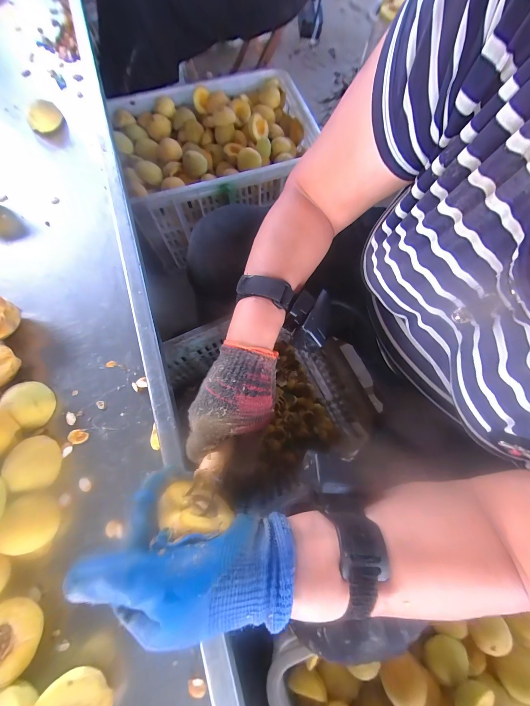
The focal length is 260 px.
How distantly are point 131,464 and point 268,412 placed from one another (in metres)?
0.20

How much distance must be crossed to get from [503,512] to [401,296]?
0.19 m

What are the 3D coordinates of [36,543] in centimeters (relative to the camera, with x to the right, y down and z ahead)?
(-24.8, 20.6, 28.1)

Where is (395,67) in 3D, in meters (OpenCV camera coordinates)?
(0.088, -0.191, 0.174)

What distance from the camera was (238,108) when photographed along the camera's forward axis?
2.235 feet

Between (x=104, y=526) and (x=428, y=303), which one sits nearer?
(x=428, y=303)

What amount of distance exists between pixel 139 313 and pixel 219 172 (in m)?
0.56

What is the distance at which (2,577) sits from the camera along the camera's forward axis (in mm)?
264

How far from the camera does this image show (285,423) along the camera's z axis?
65.0cm

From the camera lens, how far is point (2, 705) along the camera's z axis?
23.2 centimetres

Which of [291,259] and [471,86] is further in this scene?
[291,259]

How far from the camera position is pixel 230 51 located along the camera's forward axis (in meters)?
0.87

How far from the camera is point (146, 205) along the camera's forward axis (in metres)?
0.60

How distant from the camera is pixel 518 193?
0.511 feet

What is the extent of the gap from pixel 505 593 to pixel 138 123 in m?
0.99

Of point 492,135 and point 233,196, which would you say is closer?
point 492,135

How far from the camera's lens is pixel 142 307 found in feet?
1.04

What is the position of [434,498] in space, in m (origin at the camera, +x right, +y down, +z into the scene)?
(0.148, 0.127, 0.226)

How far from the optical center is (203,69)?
0.90m

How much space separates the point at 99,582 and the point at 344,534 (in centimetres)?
16.1

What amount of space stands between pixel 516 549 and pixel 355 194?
315mm

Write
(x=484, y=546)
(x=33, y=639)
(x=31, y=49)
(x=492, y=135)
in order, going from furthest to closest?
1. (x=31, y=49)
2. (x=33, y=639)
3. (x=484, y=546)
4. (x=492, y=135)

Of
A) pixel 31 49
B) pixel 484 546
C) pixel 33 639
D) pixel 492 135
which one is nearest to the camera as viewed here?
pixel 492 135
